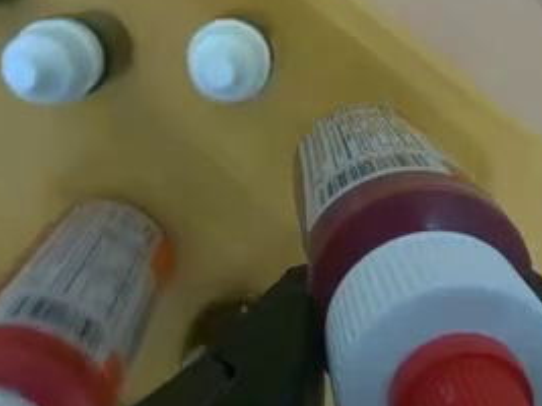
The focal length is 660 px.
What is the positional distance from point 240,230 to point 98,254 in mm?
46

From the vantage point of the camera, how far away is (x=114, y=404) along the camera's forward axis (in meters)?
0.138

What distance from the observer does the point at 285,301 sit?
0.300 feet

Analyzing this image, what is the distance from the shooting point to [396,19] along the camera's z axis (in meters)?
0.172

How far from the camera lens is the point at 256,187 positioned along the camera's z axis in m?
0.189

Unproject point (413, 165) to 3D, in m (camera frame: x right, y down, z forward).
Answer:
(0.023, -0.006, 0.105)

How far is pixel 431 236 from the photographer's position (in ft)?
0.283

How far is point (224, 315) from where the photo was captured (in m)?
0.203

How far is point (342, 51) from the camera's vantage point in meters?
0.175

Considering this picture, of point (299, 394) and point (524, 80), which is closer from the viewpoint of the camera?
point (299, 394)

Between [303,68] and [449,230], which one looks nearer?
[449,230]

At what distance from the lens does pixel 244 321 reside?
8.5 centimetres

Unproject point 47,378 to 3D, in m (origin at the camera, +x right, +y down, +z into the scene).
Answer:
(-0.039, 0.031, 0.123)

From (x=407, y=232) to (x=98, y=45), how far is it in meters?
0.090

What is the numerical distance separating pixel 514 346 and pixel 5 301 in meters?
0.102
